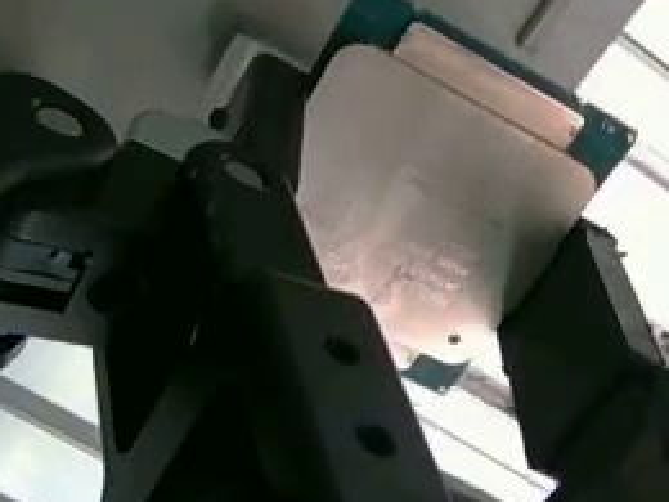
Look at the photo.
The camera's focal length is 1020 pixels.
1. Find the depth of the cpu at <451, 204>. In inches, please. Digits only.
5.6
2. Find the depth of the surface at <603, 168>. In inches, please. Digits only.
5.6
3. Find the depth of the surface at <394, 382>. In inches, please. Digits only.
3.4
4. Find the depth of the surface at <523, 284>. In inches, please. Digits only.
5.9
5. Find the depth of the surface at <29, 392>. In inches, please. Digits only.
11.5
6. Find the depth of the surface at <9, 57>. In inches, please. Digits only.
9.4
